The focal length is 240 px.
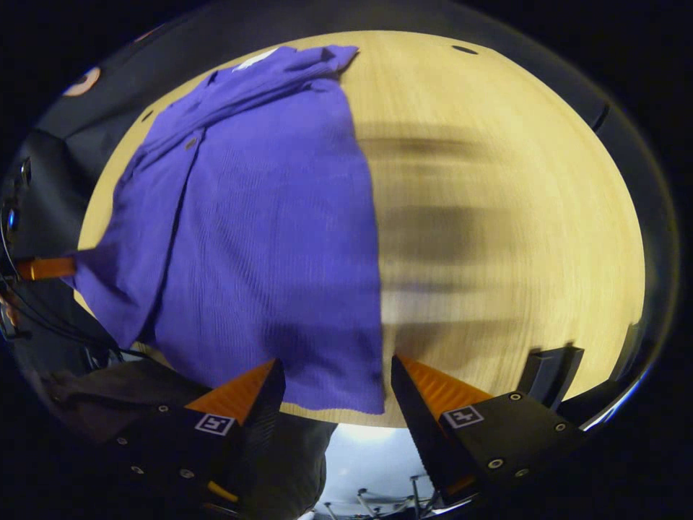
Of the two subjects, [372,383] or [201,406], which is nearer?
[201,406]

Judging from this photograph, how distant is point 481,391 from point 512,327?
0.220ft

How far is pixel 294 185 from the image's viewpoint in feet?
0.537

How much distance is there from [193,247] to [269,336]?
111 mm

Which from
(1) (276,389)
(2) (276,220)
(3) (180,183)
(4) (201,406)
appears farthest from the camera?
(3) (180,183)

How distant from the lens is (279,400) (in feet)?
0.371

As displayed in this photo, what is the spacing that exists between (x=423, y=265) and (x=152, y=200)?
293 millimetres

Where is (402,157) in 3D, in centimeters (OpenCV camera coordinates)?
(4.4, -9.0, 16.0)

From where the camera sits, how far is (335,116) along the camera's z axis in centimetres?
17.2

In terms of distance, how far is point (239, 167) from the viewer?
0.179 meters

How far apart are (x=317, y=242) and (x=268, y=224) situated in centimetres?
4.2

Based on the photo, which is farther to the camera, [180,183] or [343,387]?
[180,183]

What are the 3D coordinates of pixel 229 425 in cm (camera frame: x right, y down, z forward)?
(-4.2, 7.0, 5.6)

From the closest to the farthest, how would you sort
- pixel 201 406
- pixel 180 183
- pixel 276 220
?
pixel 201 406 → pixel 276 220 → pixel 180 183

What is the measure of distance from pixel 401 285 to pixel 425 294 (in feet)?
0.054

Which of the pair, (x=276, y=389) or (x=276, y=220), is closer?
(x=276, y=389)

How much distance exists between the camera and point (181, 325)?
6.34 inches

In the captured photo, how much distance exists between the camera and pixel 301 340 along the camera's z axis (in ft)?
0.466

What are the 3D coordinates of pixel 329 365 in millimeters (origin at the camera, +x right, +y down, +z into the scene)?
(-10, 78, 136)

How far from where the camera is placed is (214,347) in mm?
152

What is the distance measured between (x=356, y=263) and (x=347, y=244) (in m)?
0.016

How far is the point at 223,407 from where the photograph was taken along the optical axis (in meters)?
0.073

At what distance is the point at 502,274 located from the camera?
0.432 feet
